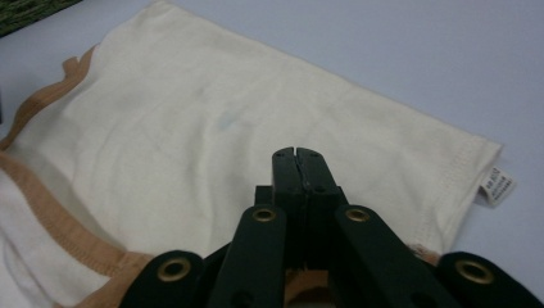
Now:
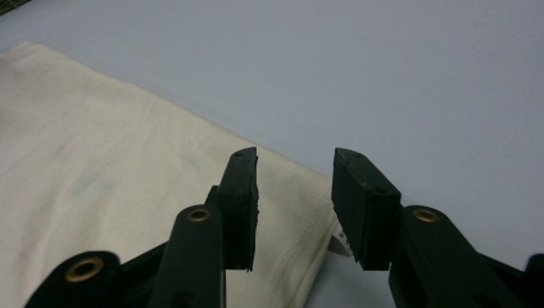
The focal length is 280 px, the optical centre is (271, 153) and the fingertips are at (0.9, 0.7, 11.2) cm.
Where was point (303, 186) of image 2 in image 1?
[448, 139]
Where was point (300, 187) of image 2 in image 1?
[445, 139]
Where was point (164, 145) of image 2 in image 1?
[300, 96]
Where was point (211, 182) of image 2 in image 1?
[351, 131]
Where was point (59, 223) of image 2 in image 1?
[212, 150]
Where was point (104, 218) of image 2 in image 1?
[250, 150]
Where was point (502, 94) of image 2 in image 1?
out of view
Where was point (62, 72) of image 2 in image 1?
[194, 28]
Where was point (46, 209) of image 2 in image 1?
[198, 138]
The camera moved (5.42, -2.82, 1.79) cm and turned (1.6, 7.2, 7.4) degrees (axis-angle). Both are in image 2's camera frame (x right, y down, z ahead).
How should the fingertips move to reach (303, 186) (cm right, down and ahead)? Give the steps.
Match in image 1: (448, 139)
Lens distortion: small
Corrected for the turn = (448, 139) rotated by (-1.6, -7.2, -7.4) degrees = (399, 129)
Parallax in x = 399 - 303 = 96 px
Pixels from centre = 399 - 271 = 128 px
Depth = (focal length * move right - pixels from centre * move ahead) / parallax = (280 * 5.42 - 128 * 1.79) / 96 = (1517.6 - 229.12) / 96 = 1288.48 / 96 = 13.4 cm
Right of the camera = (x - centre x) * depth / focal length = (303 - 271) * 13.4 / 280 = 1.5 cm
Down from the camera = (y - centre y) * depth / focal length = (186 - 153) * 13.4 / 280 = 1.6 cm
From the fingertips = (right, down, depth) - fingertips = (1.5, 1.6, 13.4) - (0.9, 0.7, 11.2) = (0.6, 0.9, 2.2) cm
Between the fingers? no
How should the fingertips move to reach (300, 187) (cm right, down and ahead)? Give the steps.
Match in image 1: (445, 139)
Lens distortion: small
Corrected for the turn = (445, 139) rotated by (-1.6, -7.2, -7.4) degrees = (397, 129)
Parallax in x = 397 - 300 = 97 px
Pixels from centre = 397 - 271 = 126 px
Depth = (focal length * move right - pixels from centre * move ahead) / parallax = (280 * 5.42 - 126 * 1.79) / 97 = (1517.6 - 225.54) / 97 = 1292.06 / 97 = 13.3 cm
Right of the camera = (x - centre x) * depth / focal length = (300 - 271) * 13.3 / 280 = 1.4 cm
Down from the camera = (y - centre y) * depth / focal length = (187 - 153) * 13.3 / 280 = 1.6 cm
From the fingertips = (right, down, depth) - fingertips = (1.4, 1.6, 13.3) - (0.9, 0.7, 11.2) = (0.5, 0.9, 2.1) cm
Between the fingers? no
